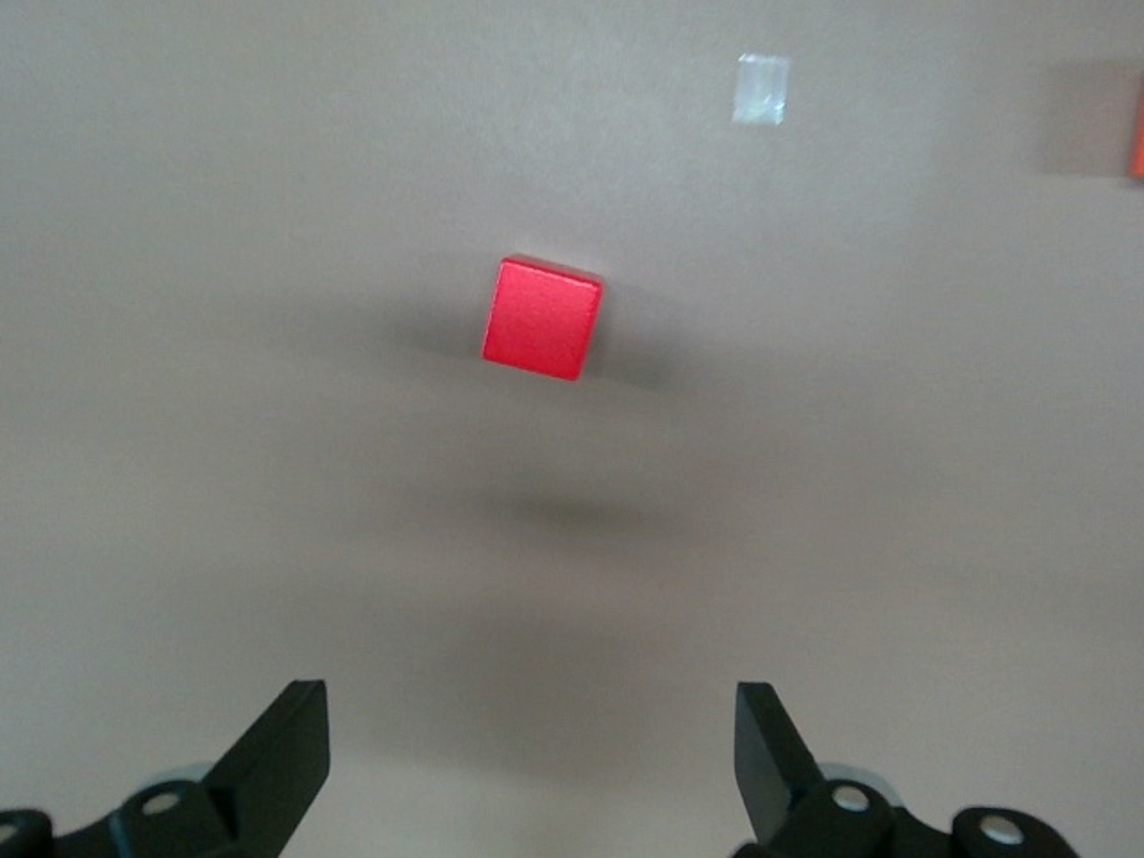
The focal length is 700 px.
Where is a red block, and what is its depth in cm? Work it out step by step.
Position in the image: (546, 304)
Edges: (529, 368), (555, 264)
Span in the image = sqrt((555 - 529)^2 + (368 - 264)^2) = 107 px
True span ≈ 5.0 cm
Depth = focal length * true span / span in the image = 700 * 5.0 / 107 = 32.7 cm
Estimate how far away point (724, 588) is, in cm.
41.6
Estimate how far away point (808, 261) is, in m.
0.36
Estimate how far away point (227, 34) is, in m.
0.33
